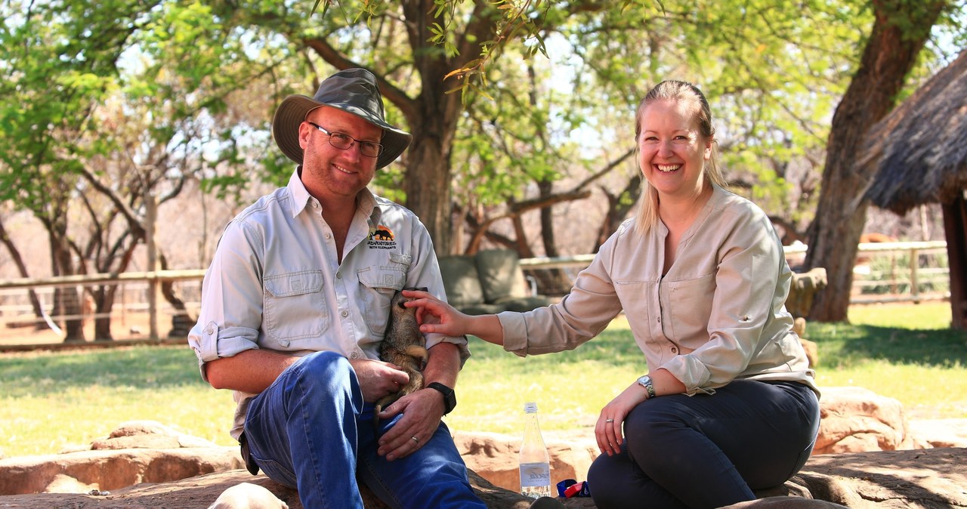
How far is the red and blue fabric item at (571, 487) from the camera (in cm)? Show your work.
Endpoints: (556, 490), (589, 487)
True size ≈ 12.5 cm
Size in pixels = √((589 - 556)² + (490 - 487)²) = 33 px
Focal length ≈ 900 px
Distance from the camera = focal length · true size / size in pixels = 900 · 12.5 / 33 = 340.9 cm
